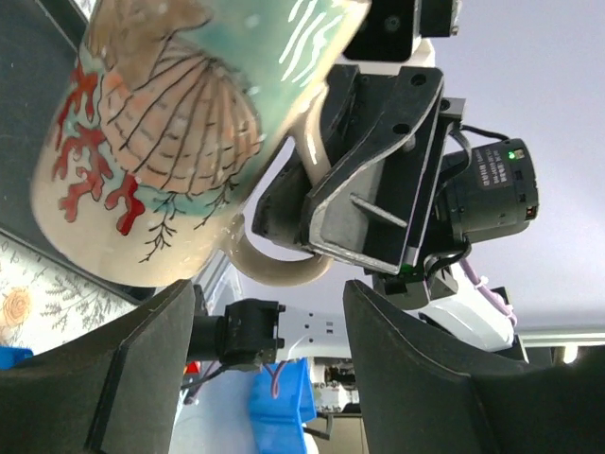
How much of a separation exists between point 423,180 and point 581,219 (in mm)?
714

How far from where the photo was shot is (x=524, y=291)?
2.796 feet

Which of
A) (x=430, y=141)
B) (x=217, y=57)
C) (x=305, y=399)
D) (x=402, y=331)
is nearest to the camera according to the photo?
(x=402, y=331)

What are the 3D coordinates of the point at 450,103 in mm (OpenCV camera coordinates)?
(75, -63, 212)

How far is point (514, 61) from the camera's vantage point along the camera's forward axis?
662 mm

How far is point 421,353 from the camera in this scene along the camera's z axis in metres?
0.08

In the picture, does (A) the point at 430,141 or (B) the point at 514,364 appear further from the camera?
(A) the point at 430,141

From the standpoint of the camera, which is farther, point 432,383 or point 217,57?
point 217,57

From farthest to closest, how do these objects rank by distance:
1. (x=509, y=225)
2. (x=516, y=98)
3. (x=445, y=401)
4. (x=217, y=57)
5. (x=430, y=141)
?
(x=516, y=98) → (x=509, y=225) → (x=430, y=141) → (x=217, y=57) → (x=445, y=401)

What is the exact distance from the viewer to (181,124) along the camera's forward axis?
0.426 ft

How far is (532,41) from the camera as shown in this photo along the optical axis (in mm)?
647

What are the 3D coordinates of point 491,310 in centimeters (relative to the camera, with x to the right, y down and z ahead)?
(19.5, 8.7, 43.4)

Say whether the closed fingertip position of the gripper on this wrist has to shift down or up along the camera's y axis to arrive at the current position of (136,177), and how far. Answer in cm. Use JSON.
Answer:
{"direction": "up", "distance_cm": 3.8}

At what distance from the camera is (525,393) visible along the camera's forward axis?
4.8 cm

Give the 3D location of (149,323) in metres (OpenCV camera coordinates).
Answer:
(-0.037, 0.023, 0.095)

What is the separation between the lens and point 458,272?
0.38 meters

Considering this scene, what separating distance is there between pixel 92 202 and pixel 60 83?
0.998 feet

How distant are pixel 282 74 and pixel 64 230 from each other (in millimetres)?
104

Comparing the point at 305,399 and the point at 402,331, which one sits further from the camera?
the point at 305,399

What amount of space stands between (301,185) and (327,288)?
0.73 m

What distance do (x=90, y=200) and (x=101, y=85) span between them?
42mm

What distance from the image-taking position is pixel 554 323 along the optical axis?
2.887 feet

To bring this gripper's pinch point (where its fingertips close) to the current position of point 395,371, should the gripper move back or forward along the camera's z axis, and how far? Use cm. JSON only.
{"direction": "back", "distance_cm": 6.0}

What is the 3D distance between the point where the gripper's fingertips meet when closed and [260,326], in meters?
0.39

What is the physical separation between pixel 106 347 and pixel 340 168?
103mm

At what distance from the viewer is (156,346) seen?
9.9cm

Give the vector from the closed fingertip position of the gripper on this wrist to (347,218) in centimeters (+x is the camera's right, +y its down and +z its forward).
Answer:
(2.9, -2.3, 1.4)
